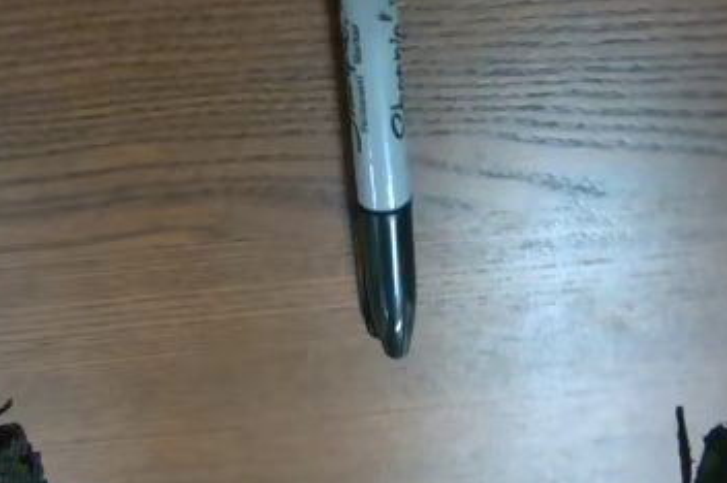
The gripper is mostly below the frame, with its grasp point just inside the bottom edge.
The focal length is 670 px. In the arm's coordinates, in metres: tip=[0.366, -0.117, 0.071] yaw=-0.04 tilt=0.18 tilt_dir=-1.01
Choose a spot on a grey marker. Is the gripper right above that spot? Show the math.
Grey marker: pixel (376, 256)
Going straight down, the gripper lands at: (335, 178)
Gap right in the image ≈ 0.010 m
Gap up in the image ≈ -0.017 m
Image right, in the arm's axes = (cos(yaw), sin(yaw)) = (cos(-0.04), sin(-0.04)) = (0.999, -0.040)
Image up, in the arm's axes = (-sin(yaw), cos(yaw)) = (0.040, 0.999)
Move = gap right · image right + gap up · image up = 0.010 · (0.999, -0.040) + (-0.017) · (0.040, 0.999) = (0.009, -0.017) m
New position = tip + move = (0.366, -0.117) + (0.009, -0.017) = (0.375, -0.134) m
Distance to move = √(0.009² + (-0.017)²) = 0.019 m
Lined up (within 0.02 m)? 0.019 < 0.02, so yes
